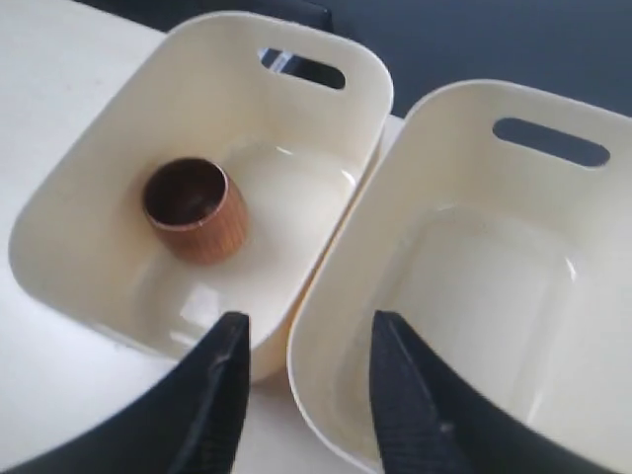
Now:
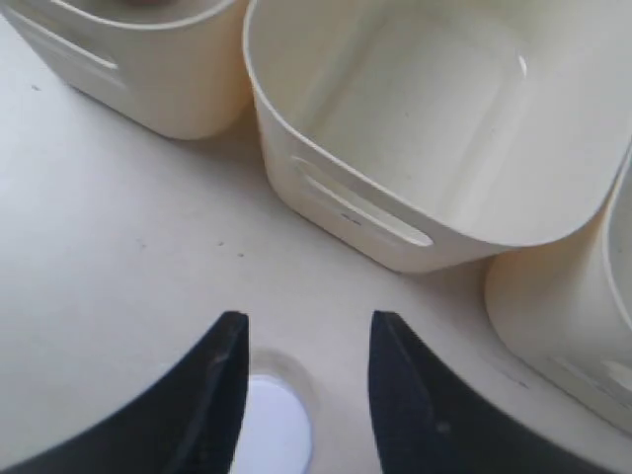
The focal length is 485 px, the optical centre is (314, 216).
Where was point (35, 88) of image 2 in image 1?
[114, 355]
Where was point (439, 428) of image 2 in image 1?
on the gripper
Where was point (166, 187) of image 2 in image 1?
hidden
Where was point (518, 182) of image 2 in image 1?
[587, 411]
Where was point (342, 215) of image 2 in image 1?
out of view
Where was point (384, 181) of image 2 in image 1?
hidden
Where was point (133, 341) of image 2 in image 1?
out of view
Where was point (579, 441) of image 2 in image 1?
out of view
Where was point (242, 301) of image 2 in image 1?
out of view
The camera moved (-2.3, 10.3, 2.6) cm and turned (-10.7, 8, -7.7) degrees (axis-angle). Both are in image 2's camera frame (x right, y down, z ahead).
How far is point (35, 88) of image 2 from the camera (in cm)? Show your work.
Same point in image 1: (114, 355)
Lens distortion: small
With the camera's turn undone = (114, 355) rotated by (10.7, -8, 7.7) degrees = (25, 234)
Shift in y = 234 - 88 = 146 px
Pixels from centre = 234 - 216 = 18 px
Depth = (focal length × move down - pixels from centre × move ahead) / shift = (485 × 10.3 - 18 × 2.6) / 146 = (4995.5 - 46.8) / 146 = 4948.7 / 146 = 33.9 cm
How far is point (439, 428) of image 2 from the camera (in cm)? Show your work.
Same point in image 1: it moves with the camera, so can't triangulate
Estimated depth ≈ 7.1 cm
